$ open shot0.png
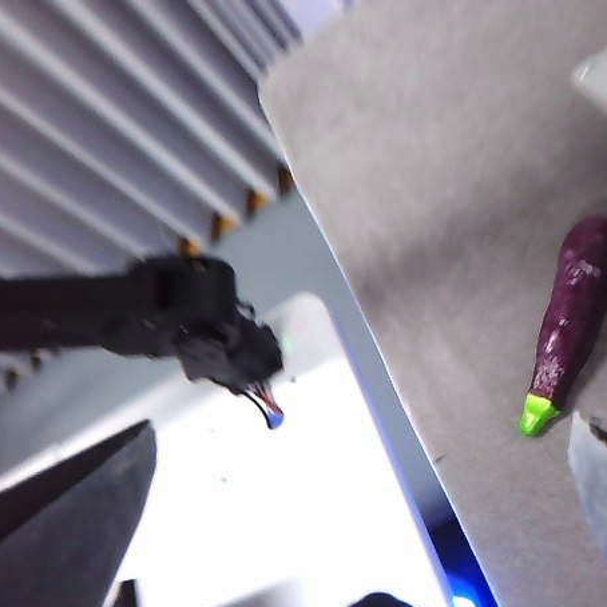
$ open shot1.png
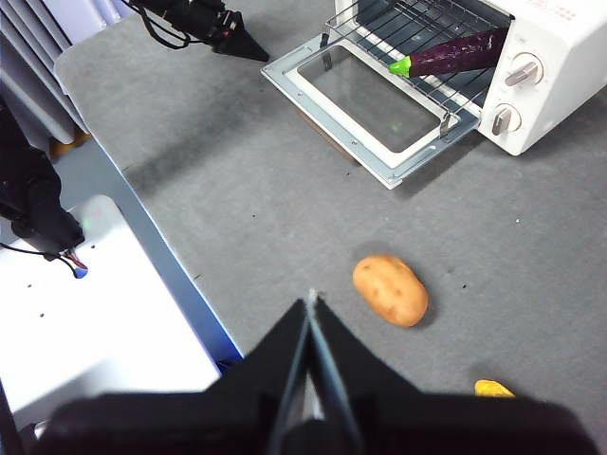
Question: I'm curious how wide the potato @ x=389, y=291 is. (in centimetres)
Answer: Roughly 6.2cm.

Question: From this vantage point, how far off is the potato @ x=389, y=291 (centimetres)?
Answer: Roughly 45.9cm.

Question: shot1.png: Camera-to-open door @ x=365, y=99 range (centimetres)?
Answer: Roughly 66.2cm.

